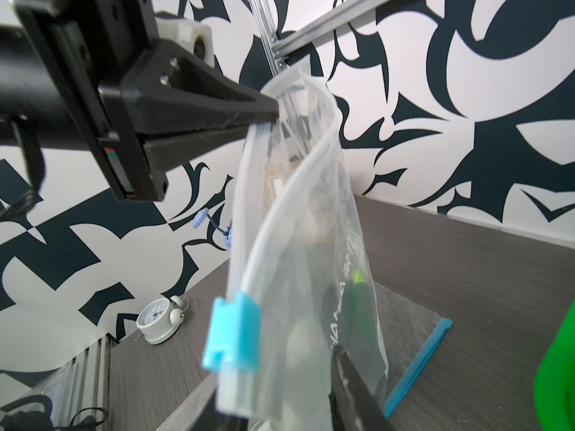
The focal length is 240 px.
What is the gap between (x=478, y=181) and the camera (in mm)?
457

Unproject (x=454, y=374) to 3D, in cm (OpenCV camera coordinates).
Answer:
(20.7, 18.4, 29.1)

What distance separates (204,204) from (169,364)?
370mm

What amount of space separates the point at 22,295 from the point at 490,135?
38.31 inches

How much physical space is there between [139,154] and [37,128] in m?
0.047

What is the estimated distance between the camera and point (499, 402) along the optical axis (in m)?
0.257

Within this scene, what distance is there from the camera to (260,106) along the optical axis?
14.3 cm

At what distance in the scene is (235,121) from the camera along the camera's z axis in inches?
5.32

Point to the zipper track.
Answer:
[261,236]

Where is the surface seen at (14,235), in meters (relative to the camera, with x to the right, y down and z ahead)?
(-0.555, 0.039, 0.505)

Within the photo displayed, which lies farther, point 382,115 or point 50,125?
point 382,115

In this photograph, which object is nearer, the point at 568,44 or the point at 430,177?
the point at 568,44

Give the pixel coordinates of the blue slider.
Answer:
(230, 327)

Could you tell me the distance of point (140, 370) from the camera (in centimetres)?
49.3

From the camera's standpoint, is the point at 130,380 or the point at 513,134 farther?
the point at 130,380

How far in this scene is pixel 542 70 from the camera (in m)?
0.322

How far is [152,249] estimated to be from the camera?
64.9cm

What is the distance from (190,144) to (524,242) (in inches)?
20.55

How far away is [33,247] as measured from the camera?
0.525 meters
